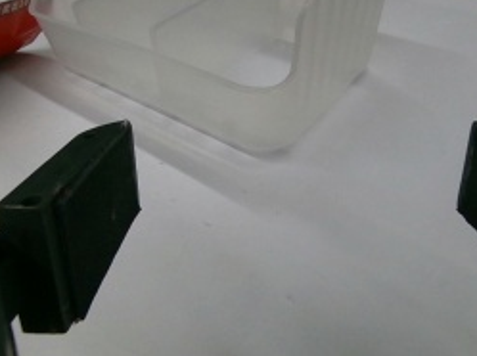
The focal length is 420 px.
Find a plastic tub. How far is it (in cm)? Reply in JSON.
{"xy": [221, 14], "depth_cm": 28.1}
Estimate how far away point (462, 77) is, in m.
0.29
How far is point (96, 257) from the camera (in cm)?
7.8
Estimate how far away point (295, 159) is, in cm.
24.2
